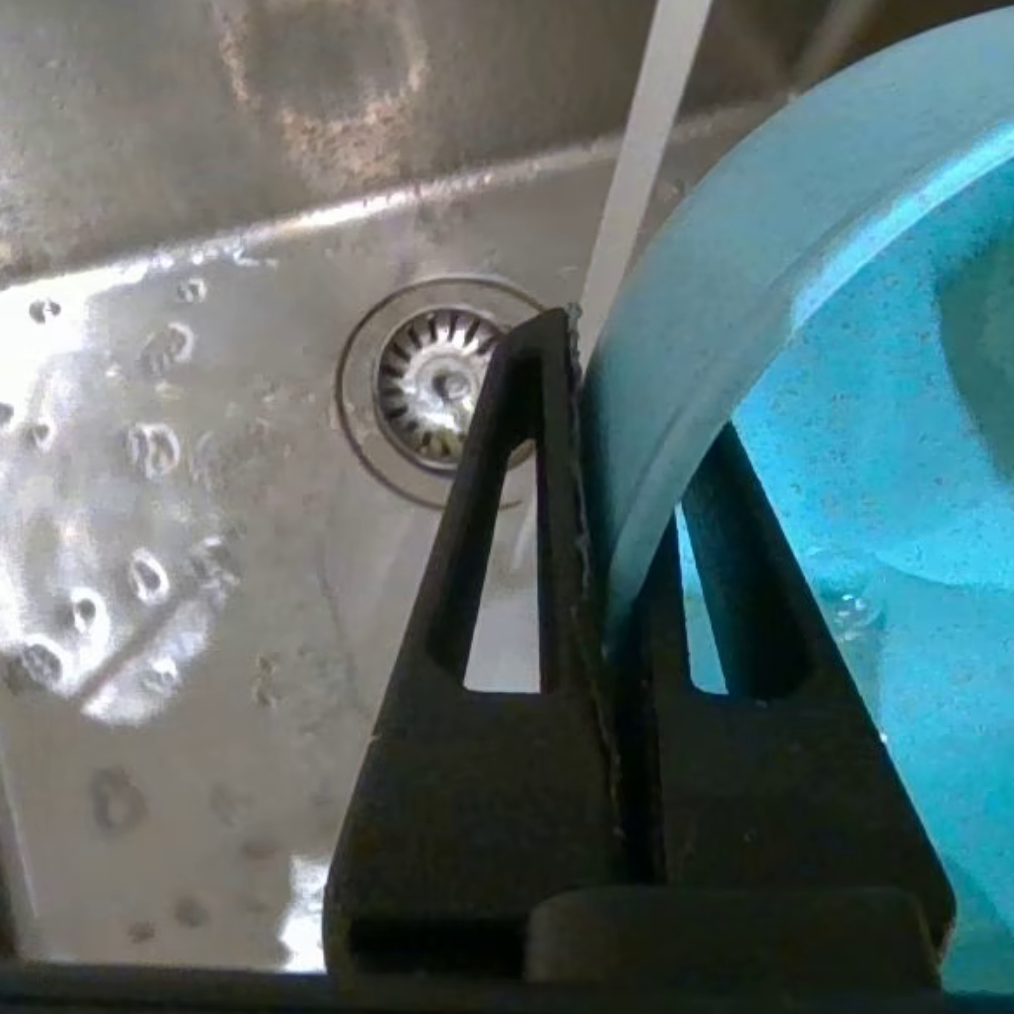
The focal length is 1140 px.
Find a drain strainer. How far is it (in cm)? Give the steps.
Pixel: (420, 350)
Opposite edges: (372, 469), (465, 279)
Size in the image = √((465 - 372)² + (469 - 279)²) = 212 px
Real size ≈ 10.1 cm
Distance = focal length · real size / size in the image = 1140 · 10.1 / 212 = 54.3 cm
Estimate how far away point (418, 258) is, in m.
0.54
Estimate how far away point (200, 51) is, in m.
0.42
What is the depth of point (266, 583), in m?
0.48
